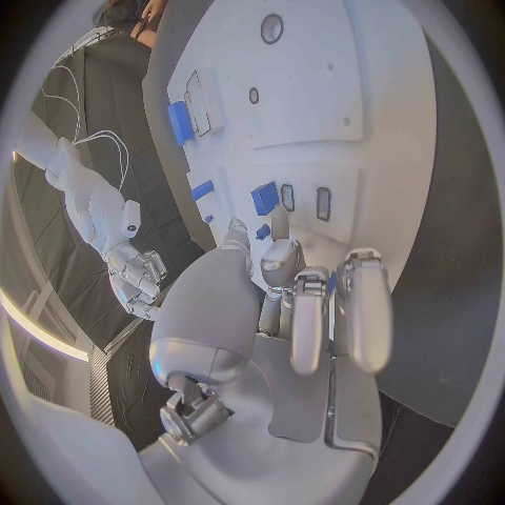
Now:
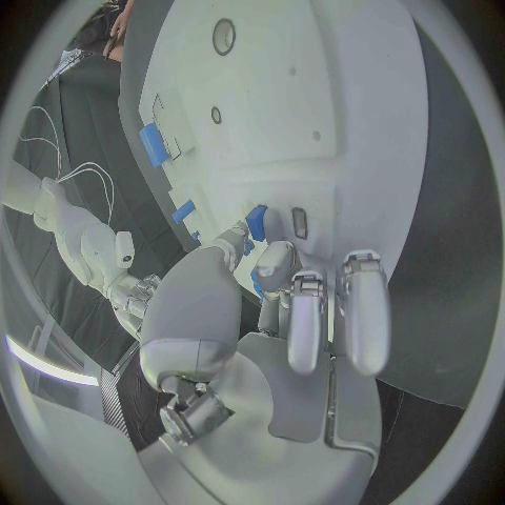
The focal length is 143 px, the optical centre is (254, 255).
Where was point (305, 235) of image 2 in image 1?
[327, 216]
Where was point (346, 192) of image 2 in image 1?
[368, 176]
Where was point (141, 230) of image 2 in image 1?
[150, 215]
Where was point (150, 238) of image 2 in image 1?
[158, 224]
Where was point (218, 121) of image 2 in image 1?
[255, 101]
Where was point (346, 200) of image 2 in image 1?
[368, 184]
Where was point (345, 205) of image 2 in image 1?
[367, 189]
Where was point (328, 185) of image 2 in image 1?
[353, 168]
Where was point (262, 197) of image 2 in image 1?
[287, 178]
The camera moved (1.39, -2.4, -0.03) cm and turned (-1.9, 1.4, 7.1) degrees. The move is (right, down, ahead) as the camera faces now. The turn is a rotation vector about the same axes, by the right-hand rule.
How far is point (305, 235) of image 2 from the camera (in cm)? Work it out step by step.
Same point in image 1: (327, 216)
Lens distortion: too large to triangulate
Estimated depth ~ 11.1 cm
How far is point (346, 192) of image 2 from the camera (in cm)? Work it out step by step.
Same point in image 1: (368, 176)
Lens distortion: too large to triangulate
Estimated depth ~ 7.5 cm
